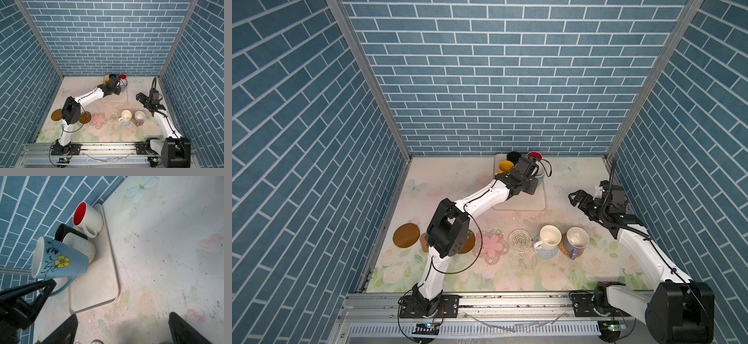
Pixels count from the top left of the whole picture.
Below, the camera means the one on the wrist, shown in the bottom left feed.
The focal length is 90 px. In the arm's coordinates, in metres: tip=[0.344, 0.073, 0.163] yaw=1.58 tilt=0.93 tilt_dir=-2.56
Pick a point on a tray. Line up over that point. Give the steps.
Tray: pixel (102, 292)
Spot straight below the gripper: (161, 303)
Offset right in the image ≈ -0.183 m
Offset up in the image ≈ 0.024 m
Image right, in the arm's axes = (cos(yaw), sin(yaw)) = (cos(1.58), sin(1.58)) = (-0.009, 1.000)
Image up, in the arm's axes = (-sin(yaw), cos(yaw)) = (-1.000, -0.009)
Move = offset right * image right + offset up * image up = -0.183 * (-0.009, 1.000) + 0.024 * (-1.000, -0.009) = (-0.022, -0.183) m
Goal = tip + move = (0.344, 0.073) + (-0.022, -0.183) = (0.322, -0.110) m
Length of the move = sqrt((-0.022)^2 + (-0.183)^2) = 0.184 m
Lined up to begin with (within 0.02 m)? 0.184 >= 0.02, so no
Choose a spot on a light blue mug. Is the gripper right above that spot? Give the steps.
Light blue mug: pixel (67, 261)
Spot straight below the gripper: (161, 303)
Offset right in the image ≈ -0.153 m
Offset up in the image ≈ 0.085 m
Image right, in the arm's axes = (cos(yaw), sin(yaw)) = (cos(1.58), sin(1.58)) = (-0.009, 1.000)
Image up, in the arm's axes = (-sin(yaw), cos(yaw)) = (-1.000, -0.009)
Move = offset right * image right + offset up * image up = -0.153 * (-0.009, 1.000) + 0.085 * (-1.000, -0.009) = (-0.084, -0.154) m
Goal = tip + move = (0.344, 0.073) + (-0.084, -0.154) = (0.260, -0.081) m
Length of the move = sqrt((-0.084)^2 + (-0.154)^2) = 0.175 m
Lined up (within 0.02 m)? 0.175 >= 0.02, so no
